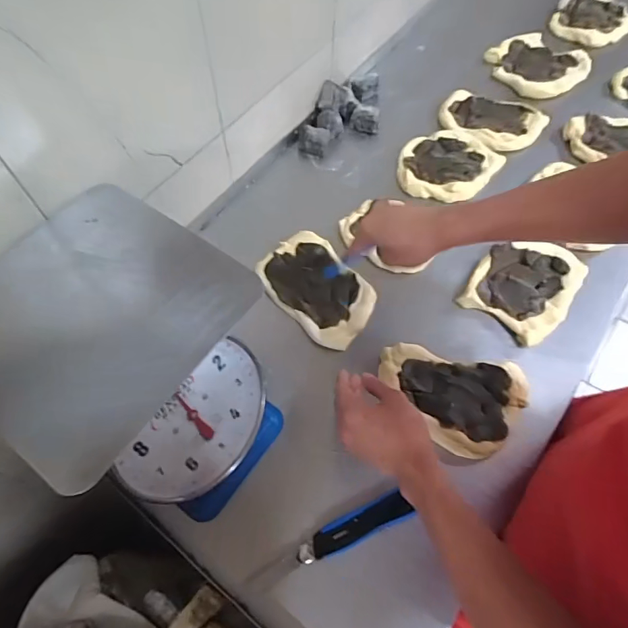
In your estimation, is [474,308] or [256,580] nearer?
[256,580]

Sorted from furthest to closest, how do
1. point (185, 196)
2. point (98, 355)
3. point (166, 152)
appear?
1. point (185, 196)
2. point (166, 152)
3. point (98, 355)

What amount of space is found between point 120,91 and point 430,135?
0.557 metres

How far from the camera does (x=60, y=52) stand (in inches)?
16.60

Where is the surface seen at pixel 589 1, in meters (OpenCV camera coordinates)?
(0.579, -0.663, 1.016)

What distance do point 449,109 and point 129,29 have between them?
0.611 meters

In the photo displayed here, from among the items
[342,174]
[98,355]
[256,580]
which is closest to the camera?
[98,355]

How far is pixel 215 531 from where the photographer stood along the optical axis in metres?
0.536

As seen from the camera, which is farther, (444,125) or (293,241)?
(444,125)

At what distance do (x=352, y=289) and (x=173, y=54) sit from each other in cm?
39.6

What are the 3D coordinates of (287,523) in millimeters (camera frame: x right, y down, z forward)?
(-36, 265, 537)

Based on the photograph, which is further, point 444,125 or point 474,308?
point 444,125

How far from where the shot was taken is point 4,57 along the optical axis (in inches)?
14.94

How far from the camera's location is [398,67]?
98.8cm

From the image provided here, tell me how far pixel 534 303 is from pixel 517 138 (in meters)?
0.347

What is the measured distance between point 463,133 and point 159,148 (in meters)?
0.550

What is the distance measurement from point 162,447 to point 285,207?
47.8 centimetres

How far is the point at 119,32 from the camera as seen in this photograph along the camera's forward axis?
0.470m

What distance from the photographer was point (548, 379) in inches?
24.51

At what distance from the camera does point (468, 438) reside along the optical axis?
0.563m

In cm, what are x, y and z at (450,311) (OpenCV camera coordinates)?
(20.4, -0.2, 68.5)

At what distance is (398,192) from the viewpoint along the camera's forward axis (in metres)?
0.802

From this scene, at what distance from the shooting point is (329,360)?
2.177 feet
